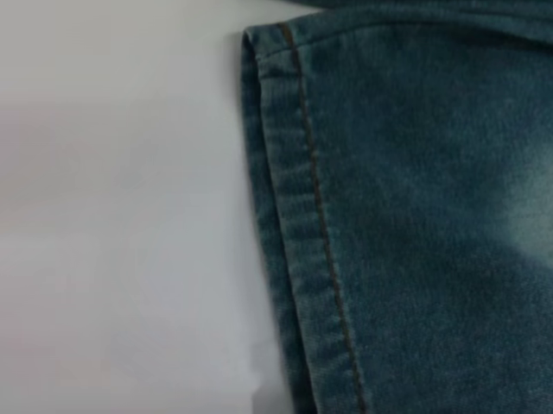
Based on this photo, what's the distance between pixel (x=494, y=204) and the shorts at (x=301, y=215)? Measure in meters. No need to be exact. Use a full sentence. Measured in 3D, the distance from pixel (x=494, y=204) to the shorts at (x=301, y=215) is 0.07 meters.
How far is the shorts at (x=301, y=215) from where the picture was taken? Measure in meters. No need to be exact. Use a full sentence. The camera's distance to the shorts at (x=301, y=215) comes out to 0.19 meters.
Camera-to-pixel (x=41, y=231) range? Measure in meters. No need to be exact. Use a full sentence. Relative to the camera, pixel (x=41, y=231) sits at a depth of 0.19 meters.
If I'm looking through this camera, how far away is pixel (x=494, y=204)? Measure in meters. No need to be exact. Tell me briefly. Pixel (x=494, y=204) lies at roughly 0.19 meters from the camera.
